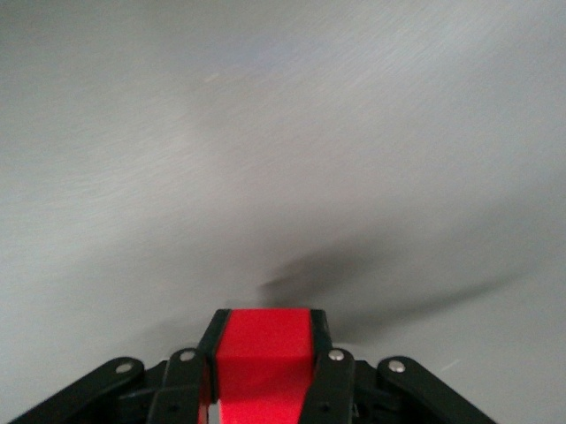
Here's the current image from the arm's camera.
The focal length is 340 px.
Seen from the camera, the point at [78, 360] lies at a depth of 186 mm.
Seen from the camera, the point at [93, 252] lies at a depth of 172 mm.
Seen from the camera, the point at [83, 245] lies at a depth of 172 mm.
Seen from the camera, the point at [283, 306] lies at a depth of 170 mm.
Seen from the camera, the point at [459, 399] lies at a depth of 93 mm.
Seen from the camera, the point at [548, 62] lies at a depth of 140 mm.
